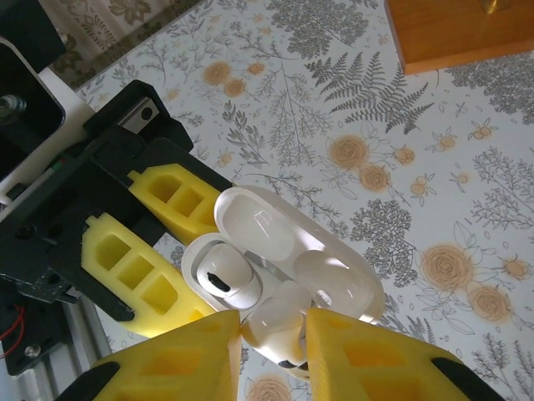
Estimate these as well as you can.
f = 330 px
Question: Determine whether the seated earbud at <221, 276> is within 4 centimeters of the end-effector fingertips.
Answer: yes

